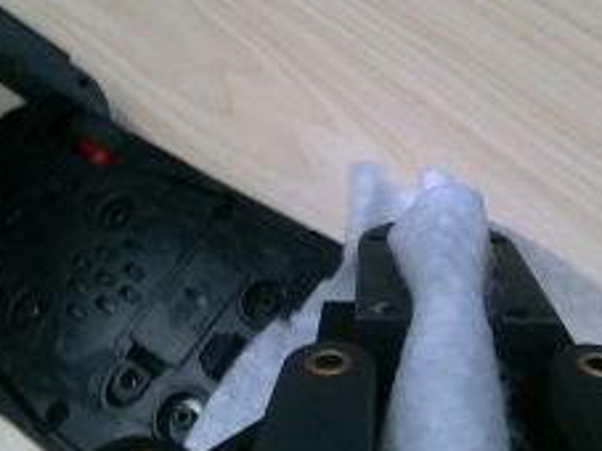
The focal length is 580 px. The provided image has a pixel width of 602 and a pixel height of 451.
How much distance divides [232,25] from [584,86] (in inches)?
5.46

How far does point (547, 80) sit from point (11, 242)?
179mm

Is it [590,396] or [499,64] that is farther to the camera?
[499,64]

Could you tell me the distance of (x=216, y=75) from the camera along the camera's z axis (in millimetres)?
219

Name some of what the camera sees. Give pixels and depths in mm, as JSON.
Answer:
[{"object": "folded white wipe", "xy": [441, 348], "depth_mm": 73}]

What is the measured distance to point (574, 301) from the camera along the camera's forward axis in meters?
0.086

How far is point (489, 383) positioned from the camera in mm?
70

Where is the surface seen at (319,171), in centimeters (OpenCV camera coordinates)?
(0.7, -1.8, 18.9)

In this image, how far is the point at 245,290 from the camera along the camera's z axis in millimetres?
130

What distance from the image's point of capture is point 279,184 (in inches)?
7.34

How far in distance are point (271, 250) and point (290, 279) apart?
0.013 meters

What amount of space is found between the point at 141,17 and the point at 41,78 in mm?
85

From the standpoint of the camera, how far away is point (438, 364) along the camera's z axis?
2.81 inches

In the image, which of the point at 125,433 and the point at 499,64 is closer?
the point at 125,433

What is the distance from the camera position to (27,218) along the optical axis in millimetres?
146

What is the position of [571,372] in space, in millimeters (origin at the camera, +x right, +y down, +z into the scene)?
(31, 17, 63)

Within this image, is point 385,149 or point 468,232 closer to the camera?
point 468,232

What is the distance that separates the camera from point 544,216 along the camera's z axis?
0.171 meters
